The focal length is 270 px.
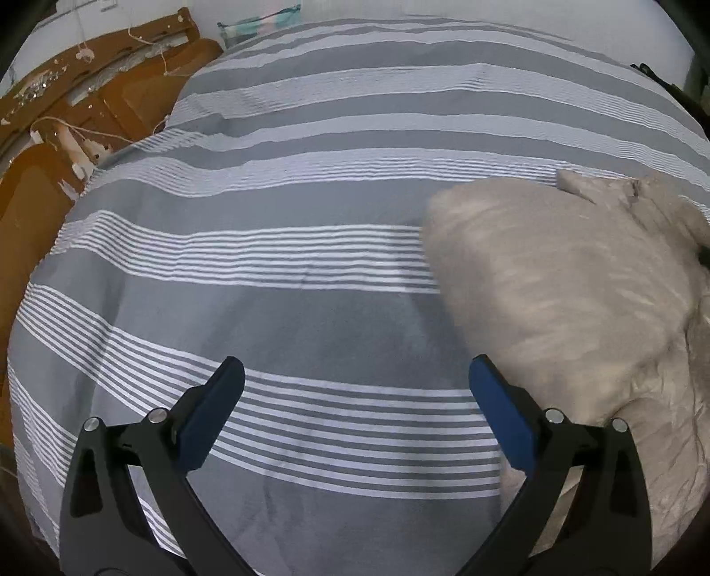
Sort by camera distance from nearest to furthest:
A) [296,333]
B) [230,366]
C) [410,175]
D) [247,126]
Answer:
[230,366] → [296,333] → [410,175] → [247,126]

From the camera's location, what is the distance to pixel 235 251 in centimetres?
31.6

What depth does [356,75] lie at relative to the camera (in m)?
0.540

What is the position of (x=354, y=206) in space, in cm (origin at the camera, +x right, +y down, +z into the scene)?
(0.0, -9.6, 32.7)

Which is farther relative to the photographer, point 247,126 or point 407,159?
point 247,126

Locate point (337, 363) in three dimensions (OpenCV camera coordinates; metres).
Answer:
(-0.015, 0.064, 0.216)

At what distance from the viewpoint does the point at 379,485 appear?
15.5cm

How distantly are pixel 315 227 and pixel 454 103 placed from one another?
1.485ft

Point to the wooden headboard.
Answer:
[111,93]

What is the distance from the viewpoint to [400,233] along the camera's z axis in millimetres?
289

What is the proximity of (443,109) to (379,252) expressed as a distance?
0.428 m

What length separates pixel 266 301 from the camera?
0.863 ft

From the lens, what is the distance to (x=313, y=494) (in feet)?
0.509

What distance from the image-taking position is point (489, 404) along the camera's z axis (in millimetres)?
93

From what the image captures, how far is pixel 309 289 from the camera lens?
264 mm

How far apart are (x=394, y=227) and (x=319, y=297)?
113mm

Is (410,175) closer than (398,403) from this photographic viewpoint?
No

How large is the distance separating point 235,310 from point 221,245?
0.371 ft
